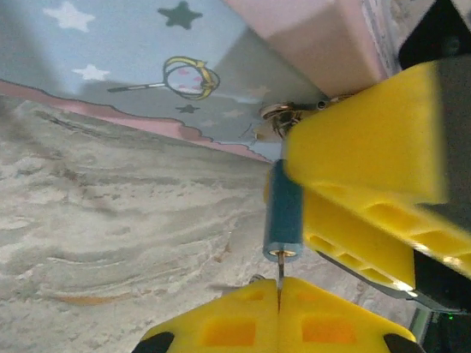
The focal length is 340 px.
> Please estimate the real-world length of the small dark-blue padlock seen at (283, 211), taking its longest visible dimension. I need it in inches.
1 inch
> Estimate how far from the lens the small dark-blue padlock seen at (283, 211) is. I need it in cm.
9 centimeters
